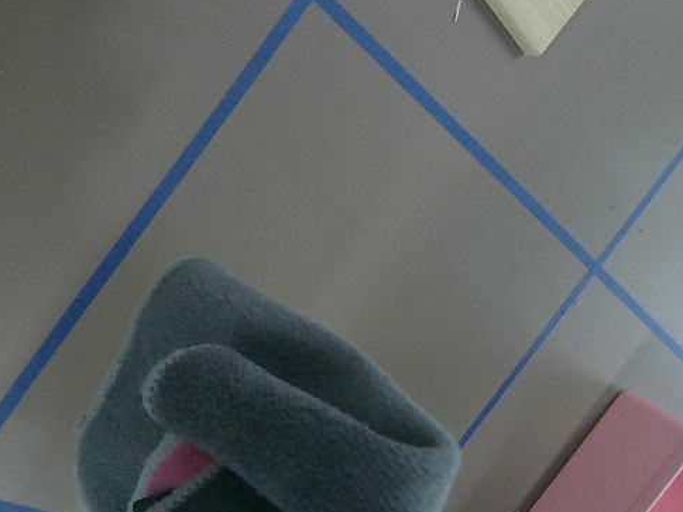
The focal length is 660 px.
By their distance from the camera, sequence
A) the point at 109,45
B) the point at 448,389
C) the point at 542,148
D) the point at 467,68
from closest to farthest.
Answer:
1. the point at 109,45
2. the point at 467,68
3. the point at 542,148
4. the point at 448,389

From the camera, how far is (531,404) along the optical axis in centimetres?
67.1

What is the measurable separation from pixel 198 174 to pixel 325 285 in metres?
0.13

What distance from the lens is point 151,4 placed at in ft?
1.19

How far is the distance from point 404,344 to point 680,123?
33.1 centimetres

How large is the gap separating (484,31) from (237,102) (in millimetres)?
191

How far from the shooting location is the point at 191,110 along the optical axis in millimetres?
396

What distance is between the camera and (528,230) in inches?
22.45

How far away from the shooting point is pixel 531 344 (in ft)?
2.08

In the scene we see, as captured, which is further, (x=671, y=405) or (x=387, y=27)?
(x=671, y=405)

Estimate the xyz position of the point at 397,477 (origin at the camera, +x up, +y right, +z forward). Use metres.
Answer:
(-0.049, 0.012, 0.147)

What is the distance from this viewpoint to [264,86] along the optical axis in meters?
0.41

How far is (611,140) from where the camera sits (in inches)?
22.60

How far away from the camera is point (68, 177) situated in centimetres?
37.8

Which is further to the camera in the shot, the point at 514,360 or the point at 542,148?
the point at 514,360

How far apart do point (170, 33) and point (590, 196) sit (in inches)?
15.56

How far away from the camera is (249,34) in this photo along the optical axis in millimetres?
393

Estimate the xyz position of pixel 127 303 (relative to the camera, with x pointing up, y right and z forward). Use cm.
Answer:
(-3.1, -13.9, 42.6)

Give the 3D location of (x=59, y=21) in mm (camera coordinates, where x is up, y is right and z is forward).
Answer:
(124, -149, 345)

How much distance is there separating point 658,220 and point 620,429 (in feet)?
0.75

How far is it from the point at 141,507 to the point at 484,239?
0.40m

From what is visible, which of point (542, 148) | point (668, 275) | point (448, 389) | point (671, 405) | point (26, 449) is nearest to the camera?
point (26, 449)

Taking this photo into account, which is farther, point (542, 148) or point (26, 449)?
point (542, 148)
